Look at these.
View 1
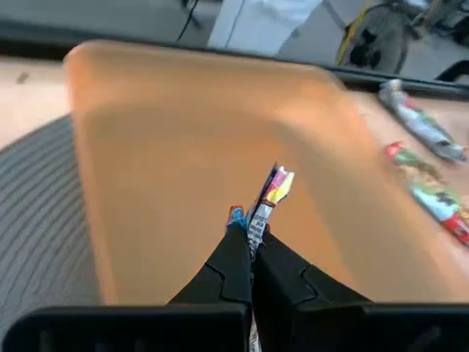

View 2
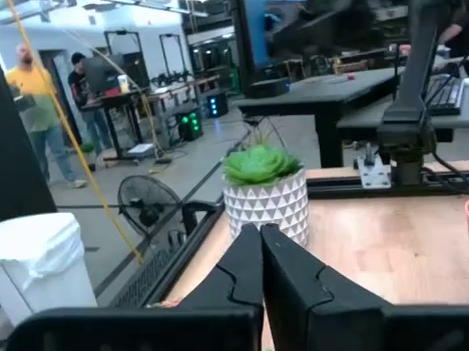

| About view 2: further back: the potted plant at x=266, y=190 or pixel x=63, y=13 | pixel x=63, y=13 |
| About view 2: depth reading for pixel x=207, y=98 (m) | 4.987 |
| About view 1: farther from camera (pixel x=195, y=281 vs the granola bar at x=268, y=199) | granola bar at x=268, y=199 |
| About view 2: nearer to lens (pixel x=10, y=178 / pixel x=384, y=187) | pixel x=384, y=187 |
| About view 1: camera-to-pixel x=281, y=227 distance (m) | 0.234 |
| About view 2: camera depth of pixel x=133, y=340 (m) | 0.036 |
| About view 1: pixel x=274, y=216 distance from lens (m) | 0.236 |
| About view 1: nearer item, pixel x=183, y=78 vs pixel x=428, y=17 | pixel x=183, y=78 |
